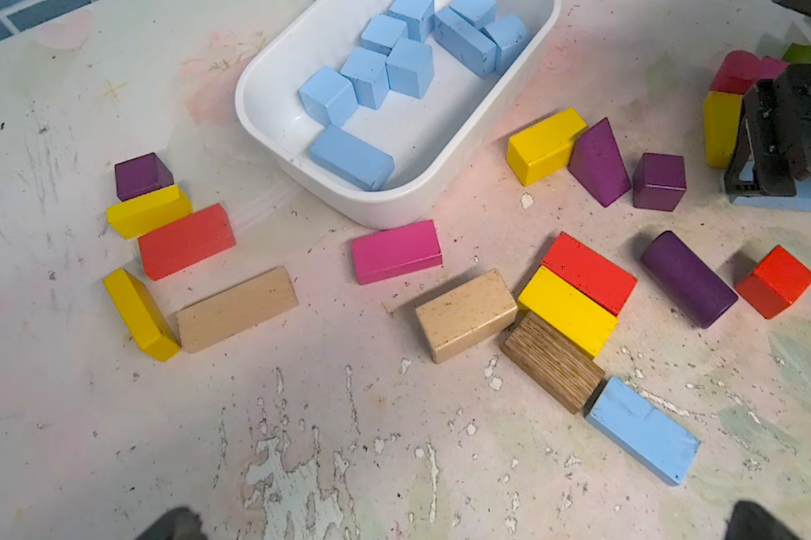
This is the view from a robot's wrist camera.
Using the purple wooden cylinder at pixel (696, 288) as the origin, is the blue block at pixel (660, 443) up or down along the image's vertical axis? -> down
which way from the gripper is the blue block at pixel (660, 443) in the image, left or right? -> right
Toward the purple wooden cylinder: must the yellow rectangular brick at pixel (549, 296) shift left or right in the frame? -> right
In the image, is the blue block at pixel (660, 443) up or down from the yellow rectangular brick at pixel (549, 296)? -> down
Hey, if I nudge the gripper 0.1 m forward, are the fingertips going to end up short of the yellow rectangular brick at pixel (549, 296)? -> Yes.
